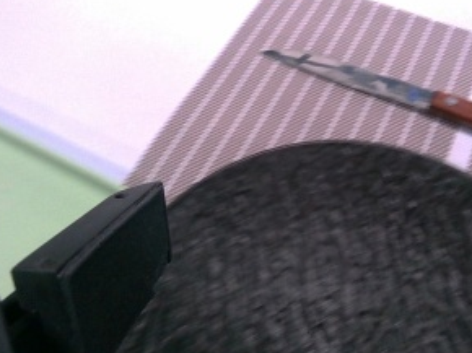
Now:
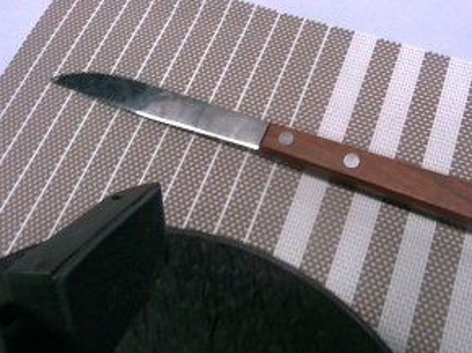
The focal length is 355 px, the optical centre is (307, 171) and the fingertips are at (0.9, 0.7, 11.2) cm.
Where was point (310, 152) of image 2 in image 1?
[469, 111]
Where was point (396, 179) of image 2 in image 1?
out of view
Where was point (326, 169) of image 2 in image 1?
out of view
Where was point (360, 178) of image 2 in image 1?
out of view
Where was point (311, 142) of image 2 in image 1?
[470, 104]
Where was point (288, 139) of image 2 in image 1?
[453, 101]
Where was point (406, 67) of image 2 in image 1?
out of view
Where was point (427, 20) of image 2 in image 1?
out of view
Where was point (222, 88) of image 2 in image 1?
[392, 67]
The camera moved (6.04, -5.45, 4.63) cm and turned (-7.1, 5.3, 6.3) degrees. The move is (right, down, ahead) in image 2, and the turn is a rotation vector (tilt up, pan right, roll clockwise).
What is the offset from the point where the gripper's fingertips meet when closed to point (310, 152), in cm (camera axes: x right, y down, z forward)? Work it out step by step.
Same point in image 1: (469, 111)
Lens distortion: small
With the camera's turn undone = (469, 111) rotated by (7.1, -5.3, -6.3) degrees = (425, 52)
Disparity in x = 425 - 310 = 115 px
Pixels from centre = 425 - 307 = 118 px
Depth = (focal length · move right - pixels from centre · move ahead) / disparity = (355 · 6.04 - 118 · 4.63) / 115 = (2144.2 - 546.34) / 115 = 1597.86 / 115 = 13.9 cm
Right of the camera = (x - centre x) · depth / focal length = (310 - 307) · 13.9 / 355 = 0.1 cm
Down from the camera = (y - centre y) · depth / focal length = (152 - 171) · 13.9 / 355 = -0.7 cm
From the fingertips = (right, down, depth) - fingertips = (0.1, -0.7, 13.9) - (0.9, 0.7, 11.2) = (-0.8, -1.4, 2.7) cm
Would the fingertips close on that exact spot? no
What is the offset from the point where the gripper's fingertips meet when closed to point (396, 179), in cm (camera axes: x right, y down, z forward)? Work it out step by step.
Same point in image 1: out of view, so can't triangulate
Estimated depth ≈ 13.2 cm
Right of the camera = (x - centre x) · depth / focal length = (396 - 307) · 13.2 / 355 = 3.3 cm
Down from the camera = (y - centre y) · depth / focal length = (179 - 171) · 13.2 / 355 = 0.3 cm
From the fingertips = (right, down, depth) - fingertips = (3.3, 0.3, 13.2) - (0.9, 0.7, 11.2) = (2.4, -0.4, 2.0) cm
Would the fingertips close on that exact spot? no
